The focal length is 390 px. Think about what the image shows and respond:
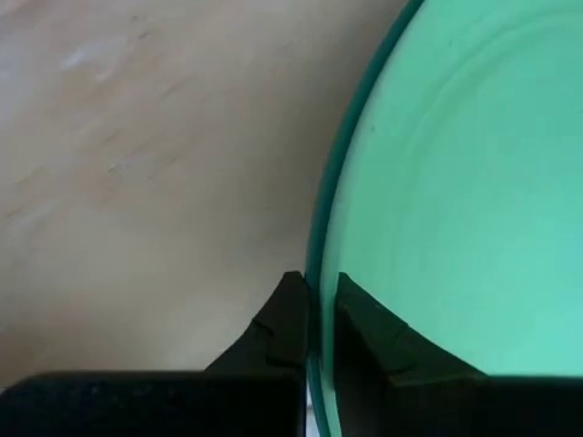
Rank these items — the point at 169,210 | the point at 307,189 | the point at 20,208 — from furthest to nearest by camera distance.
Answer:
the point at 307,189
the point at 169,210
the point at 20,208

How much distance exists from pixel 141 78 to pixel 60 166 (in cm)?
3.5

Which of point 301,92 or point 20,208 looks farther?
point 301,92

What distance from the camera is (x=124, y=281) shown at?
0.127m

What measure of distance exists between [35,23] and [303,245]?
0.110m

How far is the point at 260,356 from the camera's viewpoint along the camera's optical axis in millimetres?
61

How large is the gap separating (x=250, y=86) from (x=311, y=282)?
0.069 metres

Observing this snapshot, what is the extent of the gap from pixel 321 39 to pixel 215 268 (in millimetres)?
88

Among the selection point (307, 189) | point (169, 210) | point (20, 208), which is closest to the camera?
point (20, 208)

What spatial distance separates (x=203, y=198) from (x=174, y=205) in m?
0.010

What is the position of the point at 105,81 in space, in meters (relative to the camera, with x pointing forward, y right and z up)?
(0.108, -0.053, 0.039)

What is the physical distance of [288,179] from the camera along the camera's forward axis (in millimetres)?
144

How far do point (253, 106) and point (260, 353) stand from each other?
0.091m

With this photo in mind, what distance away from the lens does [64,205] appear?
0.113 metres

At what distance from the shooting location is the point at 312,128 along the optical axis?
0.143 meters

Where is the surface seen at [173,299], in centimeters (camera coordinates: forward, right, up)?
(13.7, -4.2, -2.9)

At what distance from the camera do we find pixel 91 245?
0.120 metres

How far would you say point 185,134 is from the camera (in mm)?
123

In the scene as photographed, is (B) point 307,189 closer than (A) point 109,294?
No

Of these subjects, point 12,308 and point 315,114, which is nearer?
point 12,308

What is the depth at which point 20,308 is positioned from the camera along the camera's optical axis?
115 millimetres

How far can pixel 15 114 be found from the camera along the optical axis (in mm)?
101

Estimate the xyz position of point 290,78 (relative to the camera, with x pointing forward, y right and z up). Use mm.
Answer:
(133, 0, 47)
